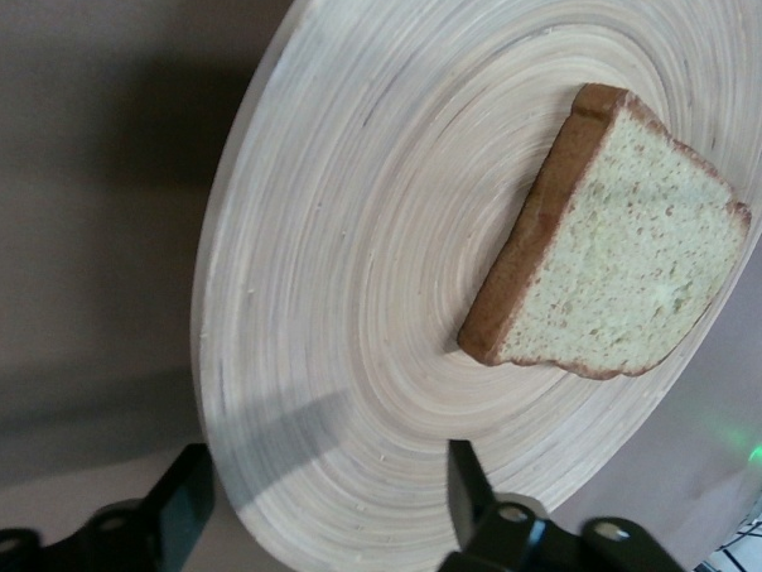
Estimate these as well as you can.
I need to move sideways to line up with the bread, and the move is 12.1 centimetres right.
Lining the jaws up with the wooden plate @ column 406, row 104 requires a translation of 2.3 centimetres right and 11.1 centimetres up.
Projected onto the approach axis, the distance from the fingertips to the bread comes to 4.9 centimetres.
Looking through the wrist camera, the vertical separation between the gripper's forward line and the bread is 7.0 centimetres up.
